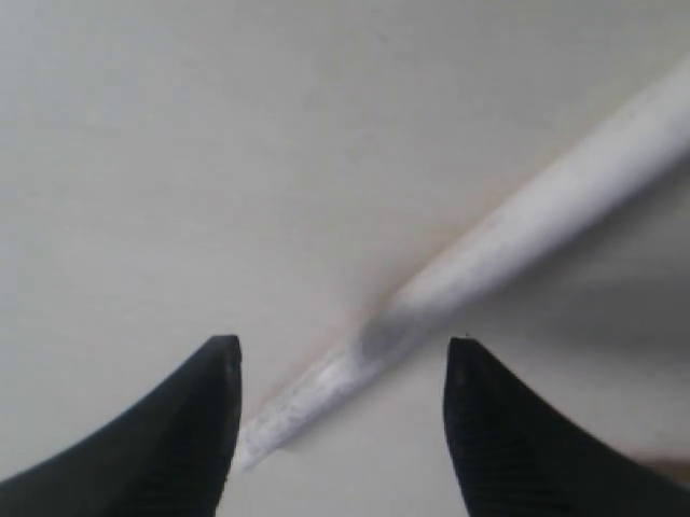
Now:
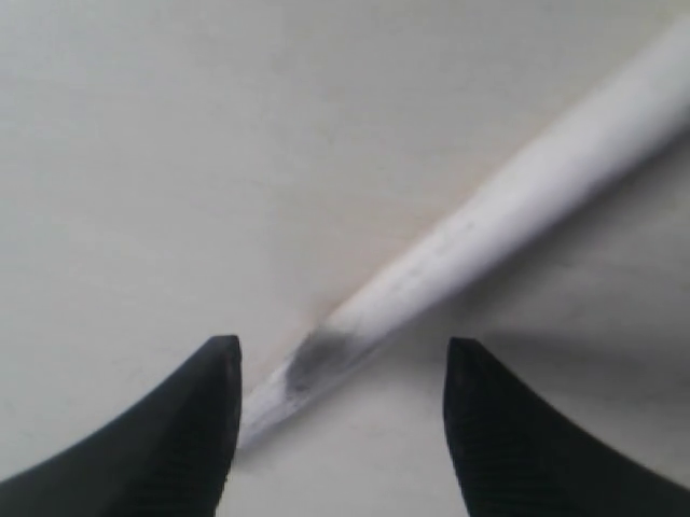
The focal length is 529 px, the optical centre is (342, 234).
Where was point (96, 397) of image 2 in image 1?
hidden
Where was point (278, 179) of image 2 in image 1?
[319, 201]
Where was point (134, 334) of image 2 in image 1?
[187, 340]
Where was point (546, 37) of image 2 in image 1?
[560, 72]
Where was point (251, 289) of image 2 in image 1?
[296, 296]
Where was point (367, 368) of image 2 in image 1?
[403, 360]
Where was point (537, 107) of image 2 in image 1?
[553, 131]
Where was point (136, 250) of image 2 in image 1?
[189, 267]
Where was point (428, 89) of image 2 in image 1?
[455, 120]
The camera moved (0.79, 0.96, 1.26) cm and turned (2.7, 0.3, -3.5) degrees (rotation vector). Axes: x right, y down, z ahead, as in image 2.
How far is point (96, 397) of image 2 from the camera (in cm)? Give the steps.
Same point in image 1: hidden, so can't triangulate
Depth ≈ 17.6 cm
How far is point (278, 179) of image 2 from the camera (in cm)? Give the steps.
Same point in image 1: (319, 201)
Lens distortion: small
Corrected for the turn = (319, 201) rotated by (-2.7, -0.3, 3.5) degrees = (318, 225)
Parallax in y = 225 - 179 = 46 px
Pixels from centre = 225 - 234 = -9 px
Depth = (focal length · move down - pixels from centre · move ahead) / parallax = (529 · 0.96 - (-9) · 1.26) / 46 = (507.84 - (-11.34)) / 46 = 519.18 / 46 = 11.3 cm
